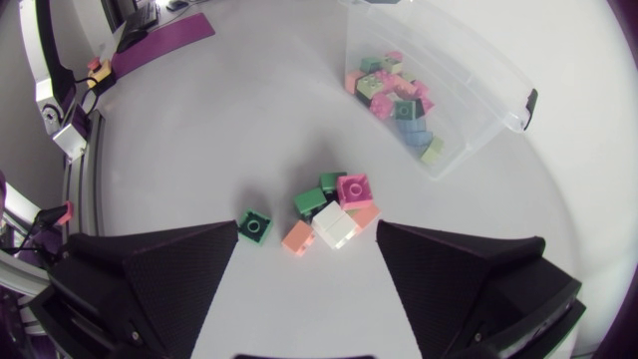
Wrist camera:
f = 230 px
Check: point (x=255, y=233) nearer than 10 centimetres to camera?
Answer: No
is the camera less than 40 centimetres away from the lone green brick at (x=256, y=226)
Answer: Yes
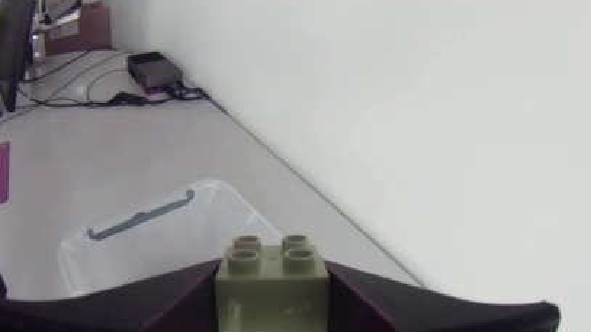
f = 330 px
Check: the olive brick at (x=273, y=284) nearer than 6.3 centimetres to camera?
Answer: No
is the camera less than 20 centimetres away from the container at (x=138, y=219)
Answer: No
